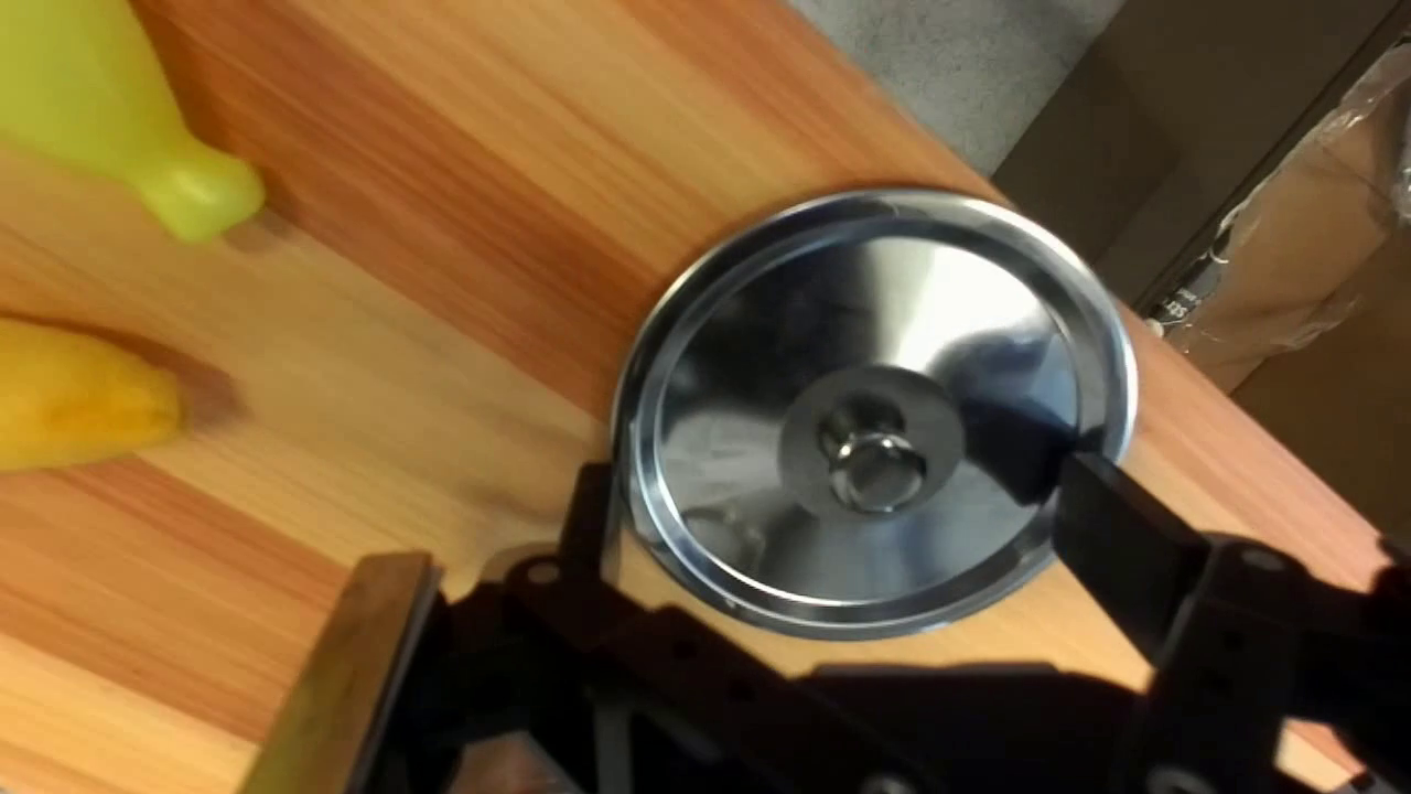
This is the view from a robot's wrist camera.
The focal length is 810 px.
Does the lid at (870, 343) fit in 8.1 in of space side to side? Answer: Yes
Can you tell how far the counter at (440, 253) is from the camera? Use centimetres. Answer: 14.5
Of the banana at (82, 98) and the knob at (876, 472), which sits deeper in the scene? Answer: knob
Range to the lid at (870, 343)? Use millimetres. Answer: 151
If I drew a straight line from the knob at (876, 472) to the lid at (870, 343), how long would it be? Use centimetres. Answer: 2.5
